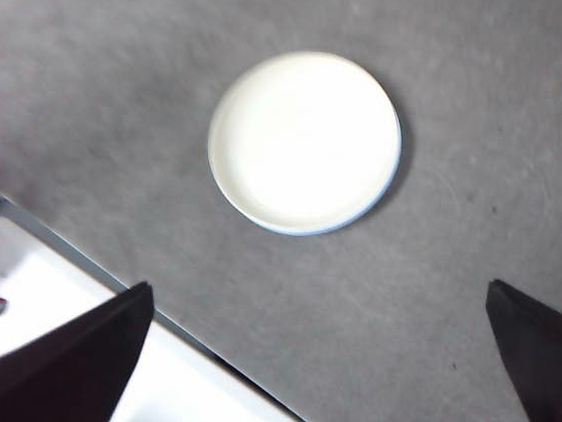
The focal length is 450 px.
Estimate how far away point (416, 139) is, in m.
0.48
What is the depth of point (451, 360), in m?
0.40
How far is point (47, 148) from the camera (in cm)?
58.8
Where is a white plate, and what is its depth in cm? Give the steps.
Position in the image: (306, 134)
Edges: (238, 209), (371, 76)
Span in the image = √((371 − 238)² + (209 − 76)²) = 188 px
True span ≈ 20.3 cm
Distance from the camera = focal length × true span / span in the image = 450 × 20.3 / 188 = 48.6 cm
